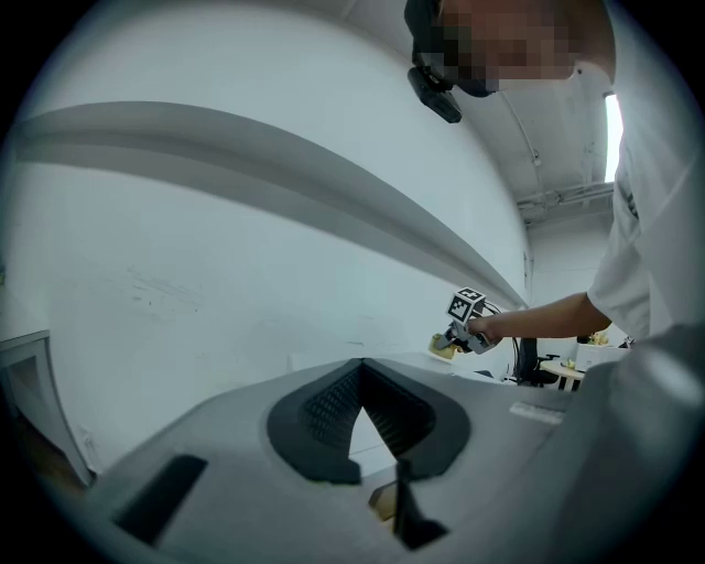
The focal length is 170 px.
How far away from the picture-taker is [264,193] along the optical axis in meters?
0.433

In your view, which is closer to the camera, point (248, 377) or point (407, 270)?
point (248, 377)

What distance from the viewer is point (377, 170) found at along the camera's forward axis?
0.430 meters

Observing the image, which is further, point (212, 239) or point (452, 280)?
point (452, 280)

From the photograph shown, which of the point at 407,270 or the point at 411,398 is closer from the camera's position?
the point at 411,398

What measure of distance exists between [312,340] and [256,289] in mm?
225

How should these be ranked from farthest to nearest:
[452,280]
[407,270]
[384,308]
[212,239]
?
[452,280] → [407,270] → [384,308] → [212,239]

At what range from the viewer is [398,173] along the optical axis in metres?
0.469

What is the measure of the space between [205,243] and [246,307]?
0.208m

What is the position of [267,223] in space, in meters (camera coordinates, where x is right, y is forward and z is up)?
(-0.254, 0.437, 0.169)

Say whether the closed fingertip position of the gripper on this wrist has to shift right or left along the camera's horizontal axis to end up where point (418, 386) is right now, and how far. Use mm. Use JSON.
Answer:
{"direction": "right", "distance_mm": 23}

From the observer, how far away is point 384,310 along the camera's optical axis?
62.6 cm

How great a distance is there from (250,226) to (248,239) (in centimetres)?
3.9

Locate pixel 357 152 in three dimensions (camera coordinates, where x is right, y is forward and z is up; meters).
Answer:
(0.008, 0.396, 0.358)

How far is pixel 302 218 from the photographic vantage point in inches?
19.22

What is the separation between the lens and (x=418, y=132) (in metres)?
0.548

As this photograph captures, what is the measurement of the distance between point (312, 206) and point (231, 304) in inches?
14.96

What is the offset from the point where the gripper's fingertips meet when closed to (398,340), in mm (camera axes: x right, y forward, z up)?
(173, 544, -196)

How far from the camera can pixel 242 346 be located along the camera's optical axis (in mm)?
386

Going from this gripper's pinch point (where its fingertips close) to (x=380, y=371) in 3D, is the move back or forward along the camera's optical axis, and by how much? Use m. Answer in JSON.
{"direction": "back", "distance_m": 0.021}

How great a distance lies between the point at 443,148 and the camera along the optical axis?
650 mm

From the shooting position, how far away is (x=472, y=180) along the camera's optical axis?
793mm

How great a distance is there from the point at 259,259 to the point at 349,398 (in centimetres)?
44.5

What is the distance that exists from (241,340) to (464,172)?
4.153 ft

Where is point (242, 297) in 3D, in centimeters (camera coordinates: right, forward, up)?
(-30.1, 39.8, -4.6)

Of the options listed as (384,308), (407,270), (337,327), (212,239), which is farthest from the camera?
(407,270)

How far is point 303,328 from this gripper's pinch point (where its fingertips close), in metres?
0.408
